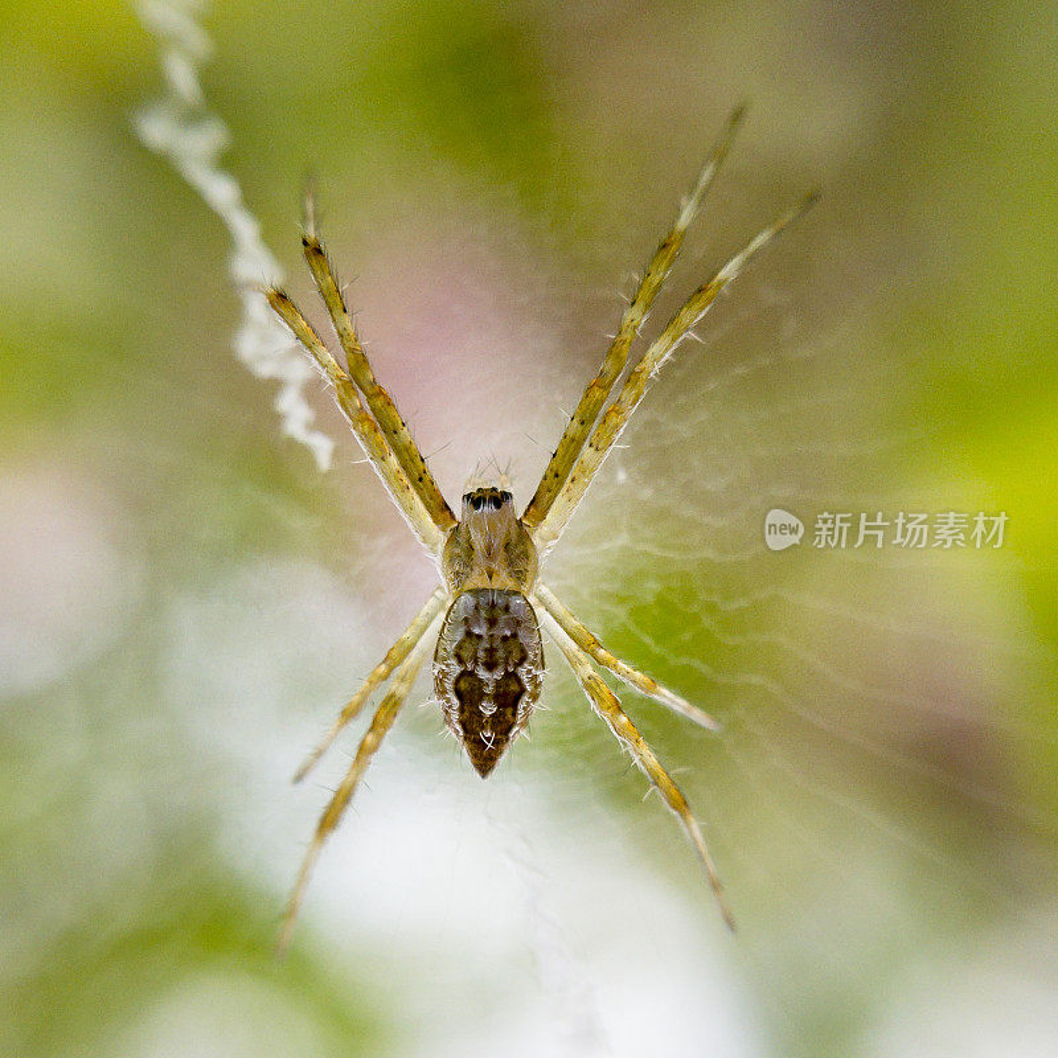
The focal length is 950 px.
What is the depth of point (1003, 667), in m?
0.029
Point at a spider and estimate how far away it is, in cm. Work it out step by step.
Pixel: (503, 544)
Opposite edges: (284, 947), (741, 107)
Size in pixels = √((741 - 284)² + (947 - 107)²) = 956 px
True size ≈ 2.3 cm
Depth = focal length · true size / size in pixels = 950 · 2.3 / 956 = 2.3 cm
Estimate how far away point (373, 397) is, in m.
0.023
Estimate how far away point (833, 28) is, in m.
0.027
